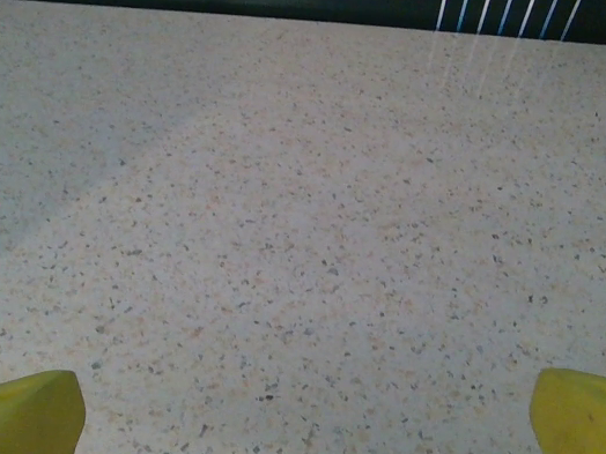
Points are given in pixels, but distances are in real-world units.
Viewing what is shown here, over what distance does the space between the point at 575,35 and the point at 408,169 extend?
26.2 cm

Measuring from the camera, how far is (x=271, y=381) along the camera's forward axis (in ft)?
0.614

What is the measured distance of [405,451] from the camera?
0.557 ft

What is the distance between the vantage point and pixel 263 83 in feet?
1.117

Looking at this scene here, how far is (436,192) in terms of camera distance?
0.867 ft

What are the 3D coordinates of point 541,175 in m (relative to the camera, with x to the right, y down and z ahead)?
(0.146, -0.032, 0.276)

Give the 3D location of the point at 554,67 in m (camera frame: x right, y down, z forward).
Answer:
(0.204, -0.130, 0.366)

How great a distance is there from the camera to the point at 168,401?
0.180 meters

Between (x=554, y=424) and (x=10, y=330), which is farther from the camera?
(x=10, y=330)

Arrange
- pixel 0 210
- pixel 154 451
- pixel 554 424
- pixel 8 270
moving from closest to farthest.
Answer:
pixel 554 424
pixel 154 451
pixel 8 270
pixel 0 210

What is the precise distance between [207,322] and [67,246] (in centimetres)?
9.0

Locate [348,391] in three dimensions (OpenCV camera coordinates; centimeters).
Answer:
(1.9, 6.7, 18.5)

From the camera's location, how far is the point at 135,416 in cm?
17.6

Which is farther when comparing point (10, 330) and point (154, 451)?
point (10, 330)

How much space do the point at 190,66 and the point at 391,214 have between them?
21.2cm

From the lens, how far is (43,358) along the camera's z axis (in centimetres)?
19.1

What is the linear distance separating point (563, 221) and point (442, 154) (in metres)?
0.080

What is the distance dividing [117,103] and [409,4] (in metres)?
0.271

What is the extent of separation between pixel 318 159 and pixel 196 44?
18.1 centimetres

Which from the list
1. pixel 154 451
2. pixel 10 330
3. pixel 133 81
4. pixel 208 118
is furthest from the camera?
pixel 133 81

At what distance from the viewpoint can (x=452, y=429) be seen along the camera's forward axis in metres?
0.175

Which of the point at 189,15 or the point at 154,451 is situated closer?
the point at 154,451

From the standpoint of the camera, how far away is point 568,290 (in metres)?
0.219
